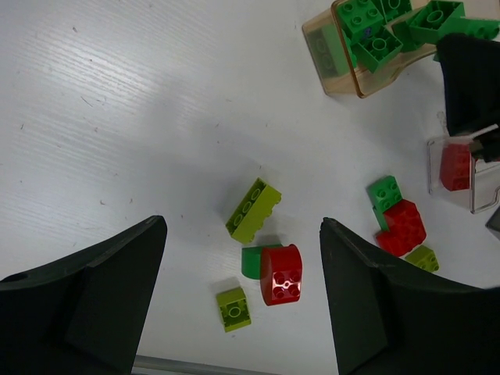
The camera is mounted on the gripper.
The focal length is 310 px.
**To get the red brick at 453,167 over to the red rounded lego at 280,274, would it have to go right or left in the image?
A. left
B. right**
A. left

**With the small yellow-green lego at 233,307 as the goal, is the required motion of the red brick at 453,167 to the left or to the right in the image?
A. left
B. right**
A. left

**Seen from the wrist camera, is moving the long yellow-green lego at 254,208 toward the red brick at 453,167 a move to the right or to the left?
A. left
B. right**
B. right

